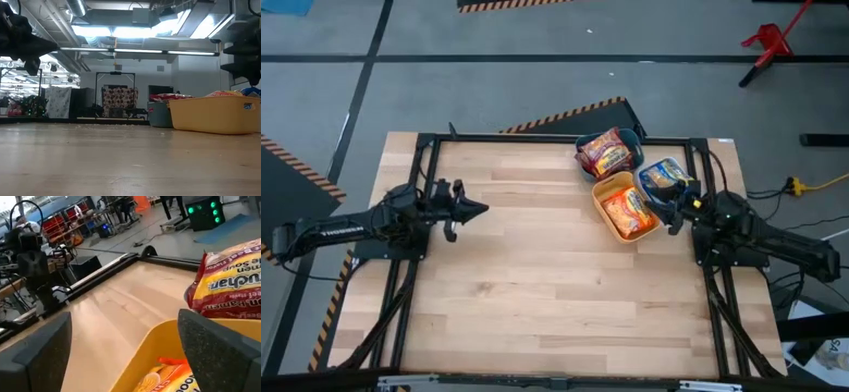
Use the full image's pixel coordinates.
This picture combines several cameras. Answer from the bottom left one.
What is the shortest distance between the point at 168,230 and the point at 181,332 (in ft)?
14.700

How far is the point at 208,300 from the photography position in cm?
26.1

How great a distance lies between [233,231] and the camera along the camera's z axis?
3004 millimetres

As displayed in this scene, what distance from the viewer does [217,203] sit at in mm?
3361

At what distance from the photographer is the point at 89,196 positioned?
15.965 feet

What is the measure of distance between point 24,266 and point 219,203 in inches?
140.19

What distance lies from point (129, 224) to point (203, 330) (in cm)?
548.9

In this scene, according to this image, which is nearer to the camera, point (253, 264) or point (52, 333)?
point (52, 333)

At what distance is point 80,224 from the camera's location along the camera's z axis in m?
4.930

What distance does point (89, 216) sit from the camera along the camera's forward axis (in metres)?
4.943

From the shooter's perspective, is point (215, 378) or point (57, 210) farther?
point (57, 210)

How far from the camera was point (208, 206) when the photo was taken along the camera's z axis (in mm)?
3374

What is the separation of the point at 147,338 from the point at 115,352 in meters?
0.139

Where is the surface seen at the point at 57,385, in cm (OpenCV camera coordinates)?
(-2.9, 3.6, 8.1)

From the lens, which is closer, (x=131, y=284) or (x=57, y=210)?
(x=131, y=284)

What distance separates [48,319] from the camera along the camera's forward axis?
0.689m

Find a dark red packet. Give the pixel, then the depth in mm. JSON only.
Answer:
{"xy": [260, 281], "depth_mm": 231}

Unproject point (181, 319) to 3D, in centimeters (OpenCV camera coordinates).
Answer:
(2.4, 1.2, 10.6)
